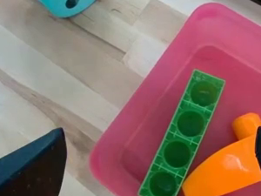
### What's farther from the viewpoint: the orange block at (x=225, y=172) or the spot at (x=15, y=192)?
orange block at (x=225, y=172)

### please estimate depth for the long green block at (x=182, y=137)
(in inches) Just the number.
10

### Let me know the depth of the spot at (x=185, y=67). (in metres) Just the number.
0.31

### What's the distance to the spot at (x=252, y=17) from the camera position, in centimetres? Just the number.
31

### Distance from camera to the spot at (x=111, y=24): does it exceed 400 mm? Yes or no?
no

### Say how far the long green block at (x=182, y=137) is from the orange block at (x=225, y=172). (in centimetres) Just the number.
5

